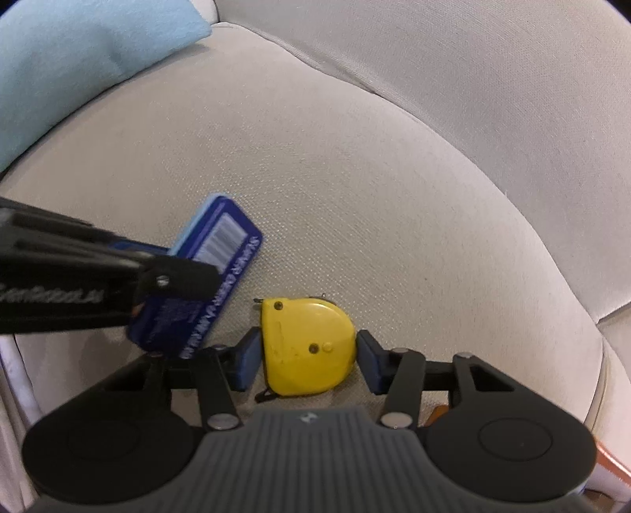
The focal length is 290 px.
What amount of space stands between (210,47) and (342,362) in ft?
1.234

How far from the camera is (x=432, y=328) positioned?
163mm

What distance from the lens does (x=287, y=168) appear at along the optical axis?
19.7 centimetres

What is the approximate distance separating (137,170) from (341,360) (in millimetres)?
209

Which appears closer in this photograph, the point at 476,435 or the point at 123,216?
the point at 476,435

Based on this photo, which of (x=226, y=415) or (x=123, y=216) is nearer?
(x=226, y=415)

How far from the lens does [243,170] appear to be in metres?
0.195

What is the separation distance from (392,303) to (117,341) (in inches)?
6.89

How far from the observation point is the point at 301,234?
178 millimetres

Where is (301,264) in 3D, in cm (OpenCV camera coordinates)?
(-1.1, -0.3, 17.1)

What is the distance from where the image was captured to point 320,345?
0.421ft

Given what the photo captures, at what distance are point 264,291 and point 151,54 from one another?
0.326m

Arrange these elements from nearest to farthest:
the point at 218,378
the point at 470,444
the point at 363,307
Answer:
the point at 470,444 < the point at 218,378 < the point at 363,307

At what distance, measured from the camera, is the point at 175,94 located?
0.228 m

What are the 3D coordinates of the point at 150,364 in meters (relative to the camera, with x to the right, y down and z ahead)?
(-0.054, 0.029, 0.078)

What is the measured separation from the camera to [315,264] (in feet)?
0.563

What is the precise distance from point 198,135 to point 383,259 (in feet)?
0.578

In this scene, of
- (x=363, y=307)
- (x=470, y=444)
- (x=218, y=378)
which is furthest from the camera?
(x=363, y=307)

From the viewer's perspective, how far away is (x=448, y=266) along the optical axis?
17.9 cm

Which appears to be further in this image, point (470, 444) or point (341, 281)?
point (341, 281)

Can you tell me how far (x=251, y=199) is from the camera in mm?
186

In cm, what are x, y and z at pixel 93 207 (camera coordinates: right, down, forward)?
(-18.3, -5.1, 18.1)

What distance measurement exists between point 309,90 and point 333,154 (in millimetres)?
88
